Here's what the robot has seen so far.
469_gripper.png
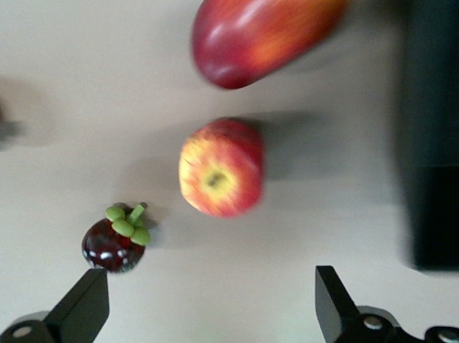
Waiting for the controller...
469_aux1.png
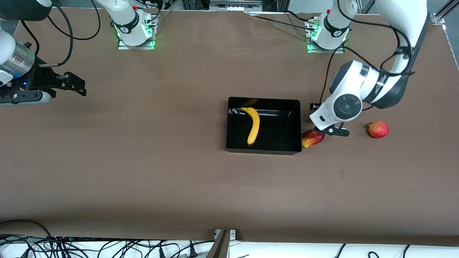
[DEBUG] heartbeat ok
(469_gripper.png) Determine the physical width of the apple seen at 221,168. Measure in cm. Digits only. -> 6.3
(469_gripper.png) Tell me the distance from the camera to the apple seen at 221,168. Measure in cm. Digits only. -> 25.3
